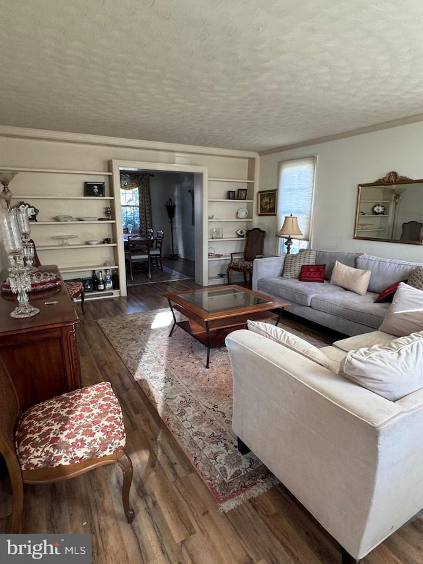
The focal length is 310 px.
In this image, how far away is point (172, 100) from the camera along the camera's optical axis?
10.2 feet

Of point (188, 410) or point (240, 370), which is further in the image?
point (188, 410)

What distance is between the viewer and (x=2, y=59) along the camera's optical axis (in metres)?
2.24

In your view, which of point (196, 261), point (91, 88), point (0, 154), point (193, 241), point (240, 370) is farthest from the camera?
point (193, 241)

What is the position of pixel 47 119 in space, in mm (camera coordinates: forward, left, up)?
(3766, 1977, 1957)

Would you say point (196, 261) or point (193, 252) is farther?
point (193, 252)

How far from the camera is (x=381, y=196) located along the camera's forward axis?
158 inches

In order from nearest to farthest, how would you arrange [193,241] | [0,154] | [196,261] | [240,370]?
[240,370], [0,154], [196,261], [193,241]

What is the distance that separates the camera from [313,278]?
4.25m

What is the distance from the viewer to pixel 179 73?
2.45 m

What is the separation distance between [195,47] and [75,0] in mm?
753

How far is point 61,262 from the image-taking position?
5.12 meters

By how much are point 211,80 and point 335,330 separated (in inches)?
109

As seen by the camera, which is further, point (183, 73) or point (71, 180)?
point (71, 180)

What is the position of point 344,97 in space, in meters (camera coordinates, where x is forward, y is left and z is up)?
(2.99, -1.27, 1.76)

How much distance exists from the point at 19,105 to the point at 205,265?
3720 mm

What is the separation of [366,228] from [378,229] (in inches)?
6.8

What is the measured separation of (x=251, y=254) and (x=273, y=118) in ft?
9.04

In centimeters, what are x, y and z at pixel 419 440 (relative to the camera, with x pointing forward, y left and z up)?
(117, -77, -59)

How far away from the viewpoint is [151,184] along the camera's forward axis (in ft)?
29.6

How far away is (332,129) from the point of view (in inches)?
166

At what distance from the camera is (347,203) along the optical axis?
445 centimetres

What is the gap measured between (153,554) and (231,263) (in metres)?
4.89
